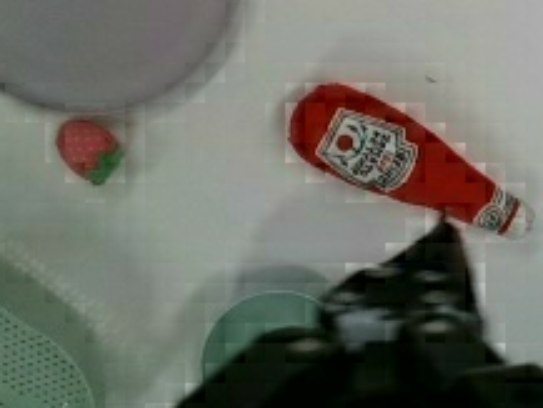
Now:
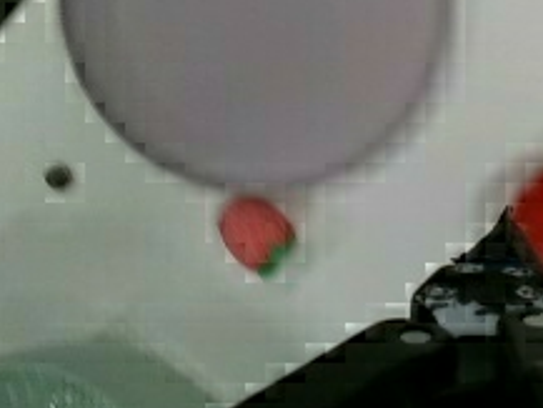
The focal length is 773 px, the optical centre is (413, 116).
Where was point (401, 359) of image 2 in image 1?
on the gripper
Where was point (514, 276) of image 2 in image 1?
on the gripper
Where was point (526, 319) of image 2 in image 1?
on the gripper
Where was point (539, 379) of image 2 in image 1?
on the gripper
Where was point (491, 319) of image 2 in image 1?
on the gripper
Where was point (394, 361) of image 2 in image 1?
on the gripper
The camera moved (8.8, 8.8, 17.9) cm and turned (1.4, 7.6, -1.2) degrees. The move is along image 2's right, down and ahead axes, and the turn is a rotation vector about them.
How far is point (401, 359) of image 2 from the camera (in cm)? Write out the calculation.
Same point in image 1: it moves with the camera, so can't triangulate
Depth ≈ 10.7 cm
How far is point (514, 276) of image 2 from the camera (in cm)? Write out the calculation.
Same point in image 1: it moves with the camera, so can't triangulate
Depth ≈ 13.3 cm
